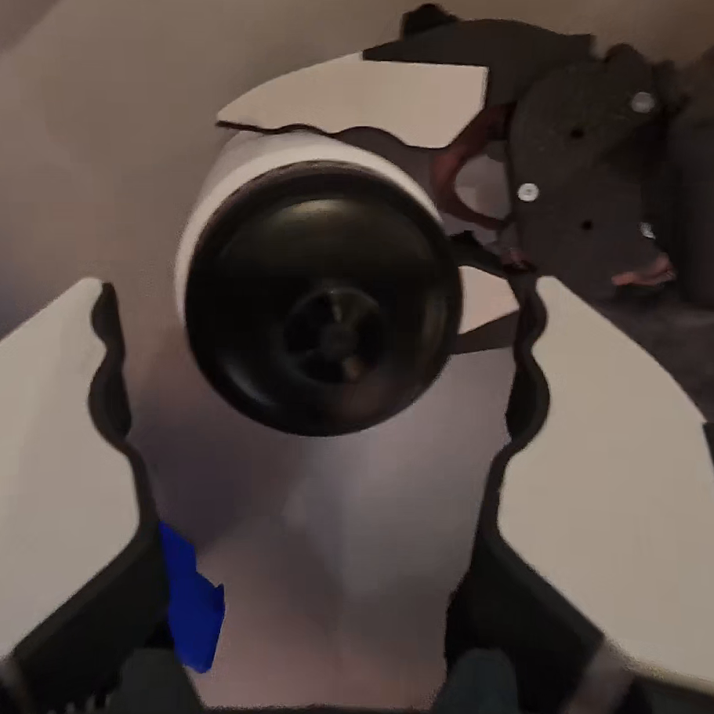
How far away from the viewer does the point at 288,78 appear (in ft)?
0.682

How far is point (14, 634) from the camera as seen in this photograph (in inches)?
2.42

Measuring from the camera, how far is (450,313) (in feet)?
0.488

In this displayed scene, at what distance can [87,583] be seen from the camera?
2.60 inches

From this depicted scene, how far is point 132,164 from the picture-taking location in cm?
30.9

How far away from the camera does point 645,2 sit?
1.061ft

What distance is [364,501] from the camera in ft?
1.362

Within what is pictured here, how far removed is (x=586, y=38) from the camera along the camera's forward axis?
19.4cm
